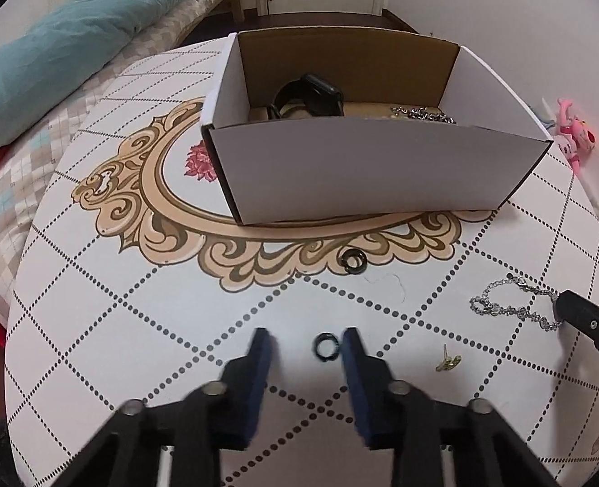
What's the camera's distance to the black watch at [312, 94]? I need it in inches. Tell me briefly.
In this image, the depth of the black watch at [312, 94] is roughly 7.0in.

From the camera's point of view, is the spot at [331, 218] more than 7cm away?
yep

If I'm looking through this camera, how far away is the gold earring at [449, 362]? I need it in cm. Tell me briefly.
Seen from the camera, the gold earring at [449, 362] lies at a depth of 11.2cm.

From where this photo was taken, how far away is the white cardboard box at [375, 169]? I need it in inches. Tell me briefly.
The white cardboard box at [375, 169] lies at roughly 4.8in from the camera.

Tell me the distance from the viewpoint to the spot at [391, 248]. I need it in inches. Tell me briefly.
The distance from the camera to the spot at [391, 248] is 5.8in.

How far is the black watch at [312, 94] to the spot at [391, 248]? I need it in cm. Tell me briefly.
The estimated distance from the spot at [391, 248] to the black watch at [312, 94] is 12.2cm.

